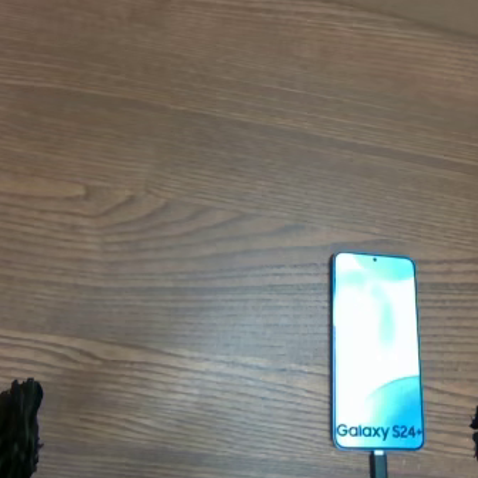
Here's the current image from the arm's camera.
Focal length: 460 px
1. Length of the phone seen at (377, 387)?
~16 centimeters
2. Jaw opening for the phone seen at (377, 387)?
~7 centimeters
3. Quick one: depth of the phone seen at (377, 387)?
~37 centimeters
